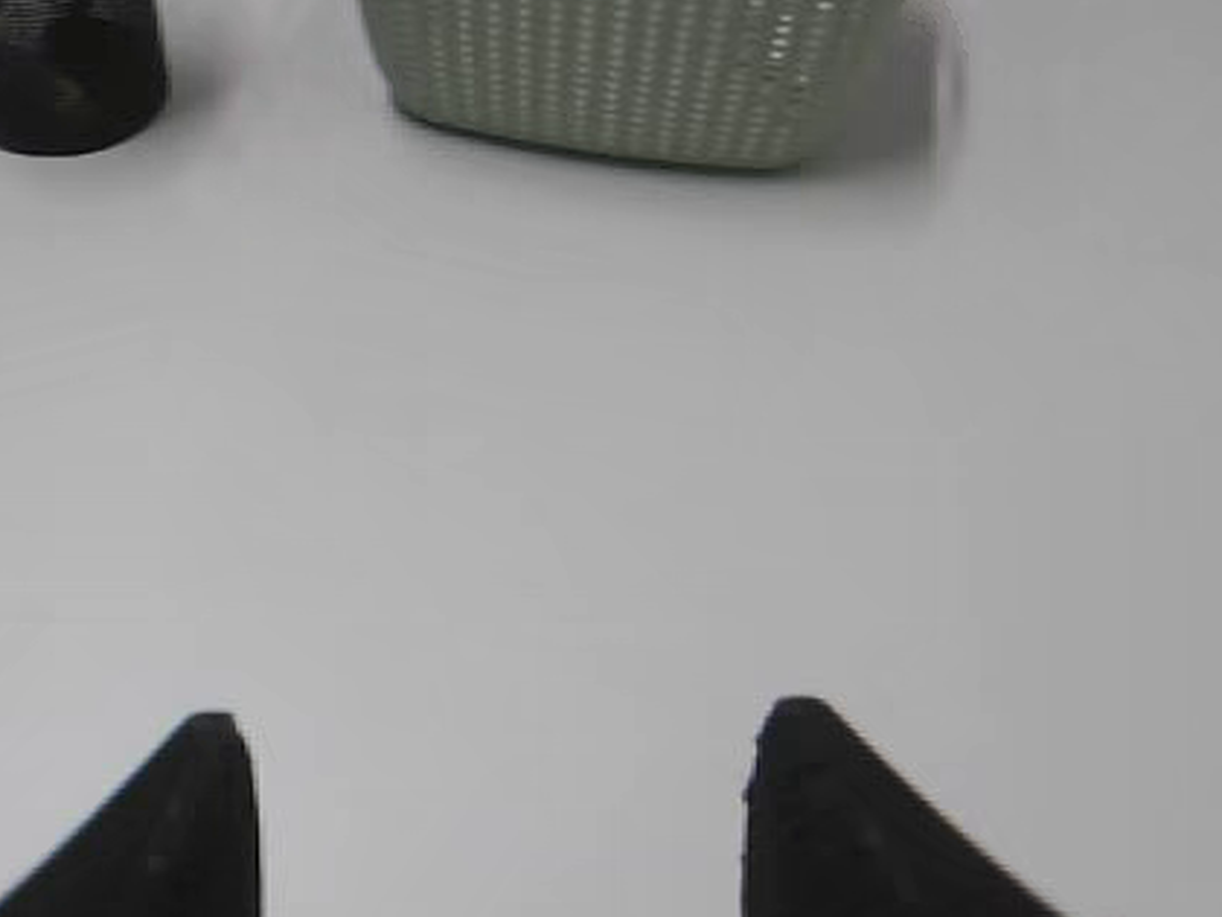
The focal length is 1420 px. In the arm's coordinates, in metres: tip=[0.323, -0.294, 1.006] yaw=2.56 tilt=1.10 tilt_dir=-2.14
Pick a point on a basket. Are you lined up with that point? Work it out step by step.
Basket: pixel (624, 10)
Spot straight below the gripper: below the picture
Error right in the picture ≈ 0.038 m
Error up in the picture ≈ 0.364 m
Picture right, in the arm's axes = (cos(yaw), sin(yaw)) = (cos(2.56), sin(2.56)) = (-0.836, 0.549)
Picture up, in the arm's axes = (-sin(yaw), cos(yaw)) = (-0.549, -0.836)
Move = error right * picture right + error up * picture up = 0.038 * (-0.836, 0.549) + 0.364 * (-0.549, -0.836) = (-0.232, -0.283) m
Target = tip + move = (0.323, -0.294) + (-0.232, -0.283) = (0.091, -0.577) m
Length of the move = sqrt((-0.232)^2 + (-0.283)^2) = 0.366 m
Lined up (within 0.02 m)? 0.366 >= 0.02, so no
